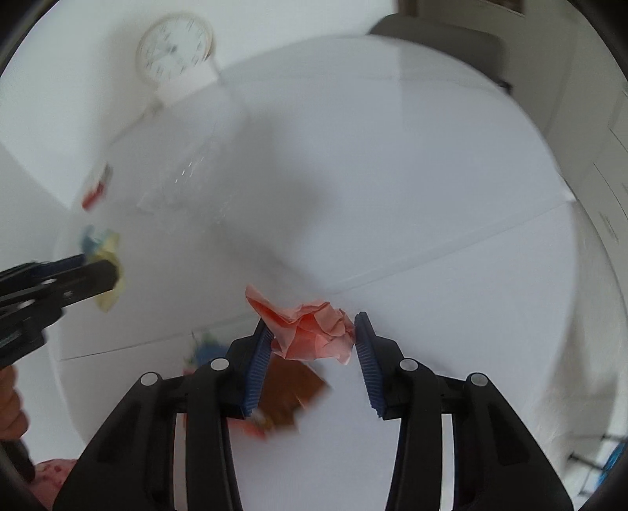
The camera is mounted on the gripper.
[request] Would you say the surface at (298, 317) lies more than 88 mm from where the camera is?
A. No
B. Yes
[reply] B.
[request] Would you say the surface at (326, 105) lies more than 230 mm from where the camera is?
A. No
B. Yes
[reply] B.
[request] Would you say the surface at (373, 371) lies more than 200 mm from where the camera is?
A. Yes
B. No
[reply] B.
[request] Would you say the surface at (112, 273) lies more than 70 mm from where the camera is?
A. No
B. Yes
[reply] B.
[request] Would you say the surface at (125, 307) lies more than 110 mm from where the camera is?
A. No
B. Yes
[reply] B.
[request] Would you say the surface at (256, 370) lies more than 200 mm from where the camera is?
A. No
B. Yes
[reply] A.
